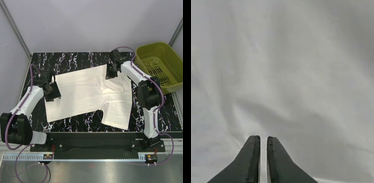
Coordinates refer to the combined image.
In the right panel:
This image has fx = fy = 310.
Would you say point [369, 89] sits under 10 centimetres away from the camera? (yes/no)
no

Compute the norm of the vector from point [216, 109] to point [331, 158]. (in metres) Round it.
0.09

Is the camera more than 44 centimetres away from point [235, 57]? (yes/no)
no

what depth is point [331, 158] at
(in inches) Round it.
9

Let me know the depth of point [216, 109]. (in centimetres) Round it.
24

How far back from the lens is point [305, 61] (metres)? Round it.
0.20

